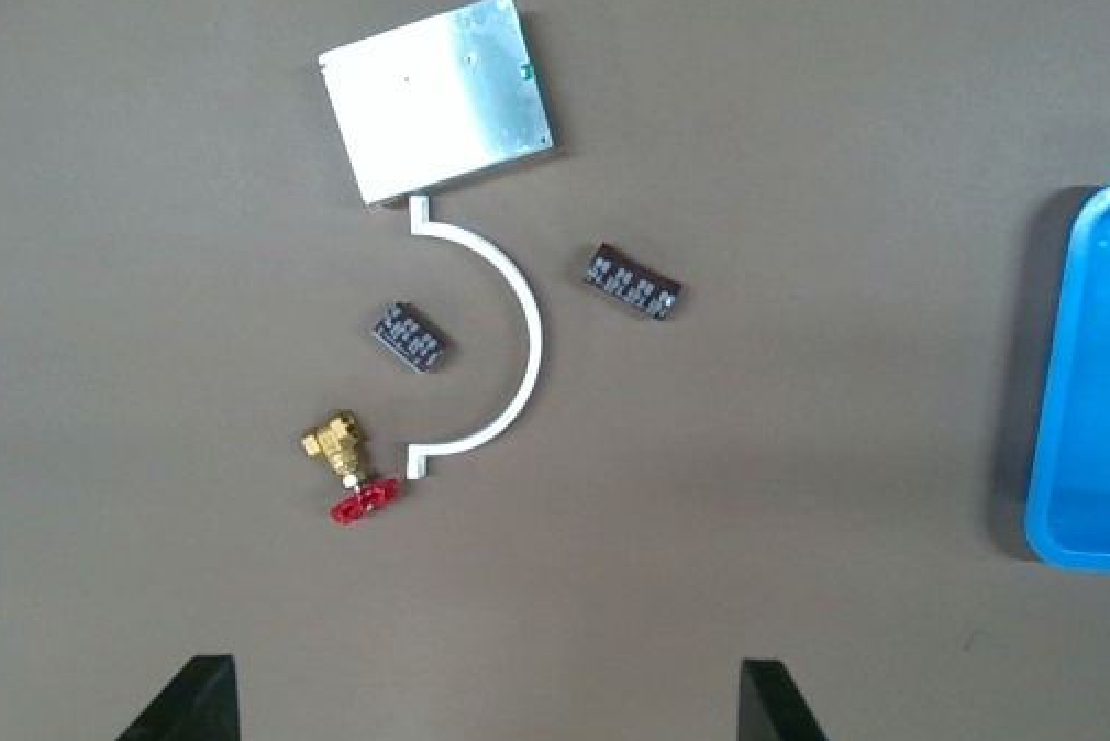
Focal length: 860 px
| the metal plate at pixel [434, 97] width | 13.0 cm |
